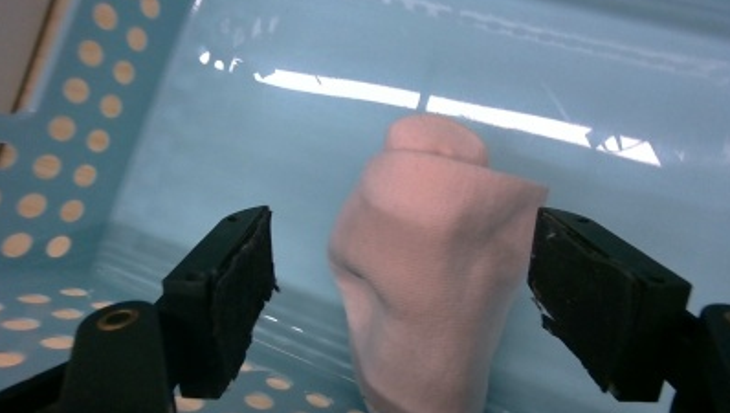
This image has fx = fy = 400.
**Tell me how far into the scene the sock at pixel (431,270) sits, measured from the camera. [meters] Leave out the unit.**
0.110

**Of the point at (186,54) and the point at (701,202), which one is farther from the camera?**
point at (186,54)

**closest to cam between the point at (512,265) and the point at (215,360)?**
point at (215,360)

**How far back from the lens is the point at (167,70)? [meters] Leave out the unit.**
0.181

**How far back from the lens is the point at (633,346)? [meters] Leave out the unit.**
0.065

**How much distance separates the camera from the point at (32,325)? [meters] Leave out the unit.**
0.125

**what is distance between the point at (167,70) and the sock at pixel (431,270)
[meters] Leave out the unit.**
0.152

